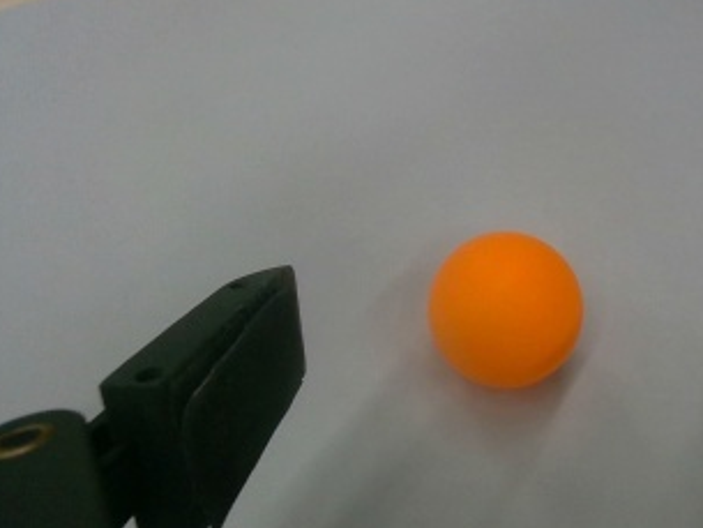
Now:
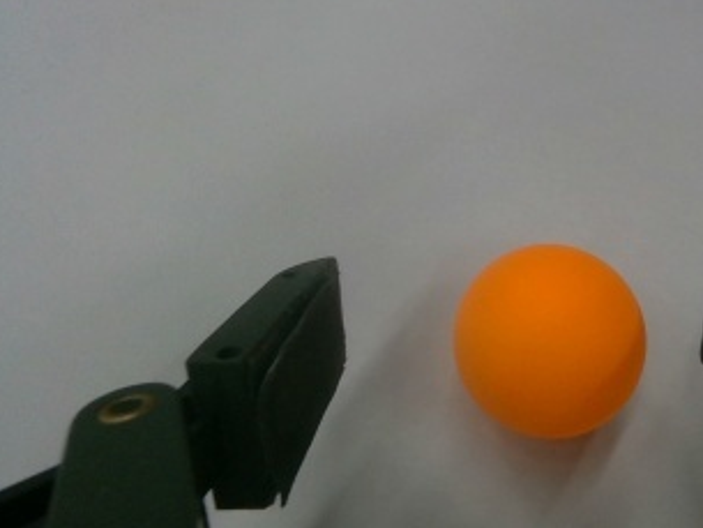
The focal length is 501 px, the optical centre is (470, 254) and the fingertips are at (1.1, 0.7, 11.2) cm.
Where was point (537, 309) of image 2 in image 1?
[494, 286]
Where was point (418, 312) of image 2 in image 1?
[397, 295]
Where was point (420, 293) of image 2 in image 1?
[400, 280]
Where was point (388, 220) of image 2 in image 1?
[372, 217]
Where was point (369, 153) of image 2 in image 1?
[357, 158]
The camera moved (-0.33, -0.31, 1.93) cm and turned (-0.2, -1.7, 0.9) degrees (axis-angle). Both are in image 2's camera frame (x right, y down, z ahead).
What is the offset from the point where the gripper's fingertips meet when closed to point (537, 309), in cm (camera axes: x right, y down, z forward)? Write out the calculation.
Same point in image 1: (494, 286)
Lens distortion: small
Without the rotation = (494, 286) rotated by (0.2, 1.7, -0.9) degrees = (509, 284)
Parallax in x = 509 - 537 = -28 px
Pixels from centre = 509 - 470 = 39 px
Depth = (focal length * move right - pixels from centre * move ahead) / parallax = (501 * (-0.33) - 39 * 1.93) / (-28) = (-165.33 - 75.27) / (-28) = -240.6 / (-28) = 8.6 cm
Right of the camera = (x - centre x) * depth / focal length = (537 - 470) * 8.6 / 501 = 1.2 cm
Down from the camera = (y - centre y) * depth / focal length = (309 - 254) * 8.6 / 501 = 0.9 cm
Offset = (right, down, depth) - fingertips = (1.2, 0.9, 8.6) - (1.1, 0.7, 11.2) = (0.1, 0.2, -2.6) cm
If I closed now, would that point be between the fingertips? maybe
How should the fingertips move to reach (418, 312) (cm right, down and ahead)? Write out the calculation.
Same point in image 1: (397, 295)
Lens distortion: small
Without the rotation = (397, 295) rotated by (0.2, 1.7, -0.9) degrees = (413, 294)
Parallax in y = 294 - 312 = -18 px
Pixels from centre = 294 - 254 = 40 px
Depth = (focal length * move down - pixels from centre * move ahead) / parallax = (501 * (-0.31) - 40 * 1.93) / (-18) = (-155.31 - 77.2) / (-18) = -232.51 / (-18) = 12.9 cm
Right of the camera = (x - centre x) * depth / focal length = (418 - 470) * 12.9 / 501 = -1.3 cm
Down from the camera = (y - centre y) * depth / focal length = (312 - 254) * 12.9 / 501 = 1.5 cm
Offset = (right, down, depth) - fingertips = (-1.3, 1.5, 12.9) - (1.1, 0.7, 11.2) = (-2.4, 0.8, 1.7) cm
If I closed now, would that point be between the fingertips? maybe
